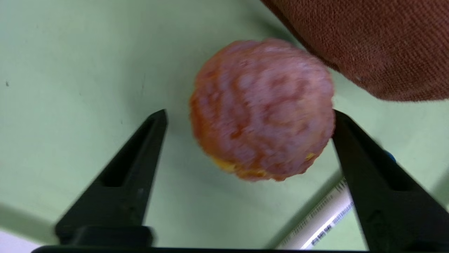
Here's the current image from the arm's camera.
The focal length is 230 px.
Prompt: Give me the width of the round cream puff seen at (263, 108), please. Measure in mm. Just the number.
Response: 62

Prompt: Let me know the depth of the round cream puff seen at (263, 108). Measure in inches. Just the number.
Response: 3.5

